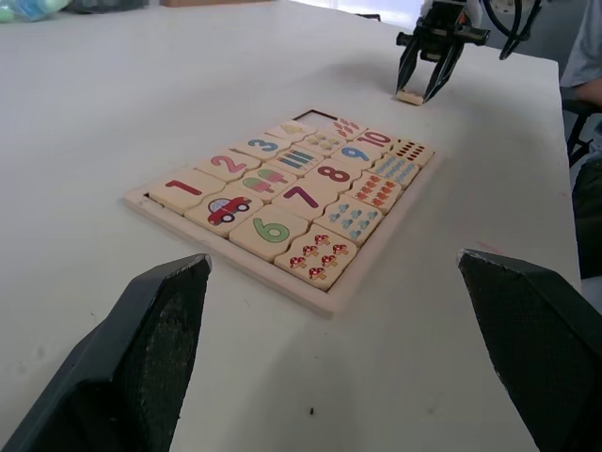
How far back from the lens is the spot at pixel 424,361?

13.9 centimeters

Where in the image do you see the puzzle board, and how far from the camera (in centimeters)? Don't guess: give 'None' if it isn't shown.

324,292, 15.8 centimeters

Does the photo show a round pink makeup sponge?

No

